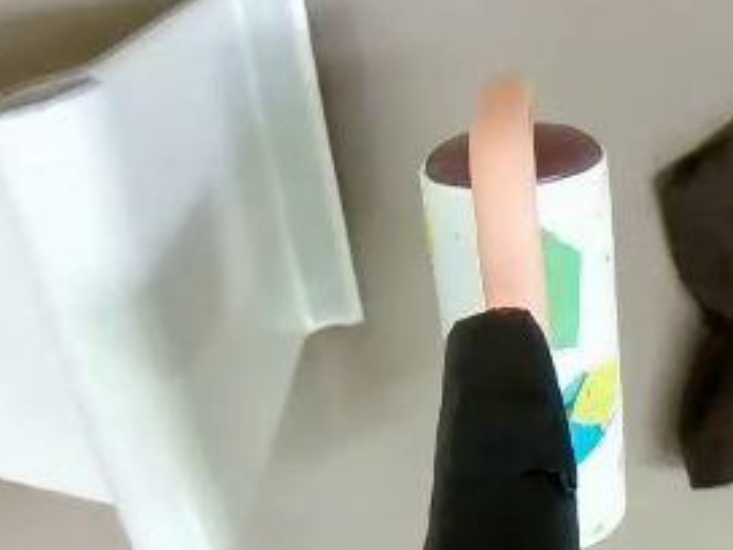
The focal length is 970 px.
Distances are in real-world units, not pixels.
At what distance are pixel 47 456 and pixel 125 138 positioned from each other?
9.9cm

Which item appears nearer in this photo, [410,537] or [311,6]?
[311,6]

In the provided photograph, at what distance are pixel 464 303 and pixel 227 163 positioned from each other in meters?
0.070

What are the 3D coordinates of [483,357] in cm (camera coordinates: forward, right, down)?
(15.6, 1.9, 1.3)

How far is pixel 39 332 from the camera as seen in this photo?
0.701ft

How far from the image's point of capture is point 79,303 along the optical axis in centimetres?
18.2

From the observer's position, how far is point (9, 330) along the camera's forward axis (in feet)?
0.720

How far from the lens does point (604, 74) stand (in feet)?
1.097

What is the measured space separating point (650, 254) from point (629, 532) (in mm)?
136

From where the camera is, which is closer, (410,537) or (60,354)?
(60,354)

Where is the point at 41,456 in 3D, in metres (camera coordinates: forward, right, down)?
(0.239, -0.084, 0.045)

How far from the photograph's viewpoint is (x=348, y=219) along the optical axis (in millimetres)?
308

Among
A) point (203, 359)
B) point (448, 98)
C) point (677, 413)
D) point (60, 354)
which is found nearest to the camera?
point (60, 354)

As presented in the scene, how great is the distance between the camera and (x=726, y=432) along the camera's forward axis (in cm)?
37.4

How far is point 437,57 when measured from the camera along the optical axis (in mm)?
304

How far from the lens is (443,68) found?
30.6 cm

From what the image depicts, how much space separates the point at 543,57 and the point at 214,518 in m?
0.193

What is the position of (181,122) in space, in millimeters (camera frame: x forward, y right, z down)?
(205, -40, -33)

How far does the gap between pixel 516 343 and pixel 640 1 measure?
0.217m

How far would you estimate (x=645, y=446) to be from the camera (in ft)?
1.335

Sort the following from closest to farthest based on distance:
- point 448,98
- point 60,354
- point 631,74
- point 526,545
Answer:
point 526,545, point 60,354, point 448,98, point 631,74

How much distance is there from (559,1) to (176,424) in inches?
7.87

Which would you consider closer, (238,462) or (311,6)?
(238,462)
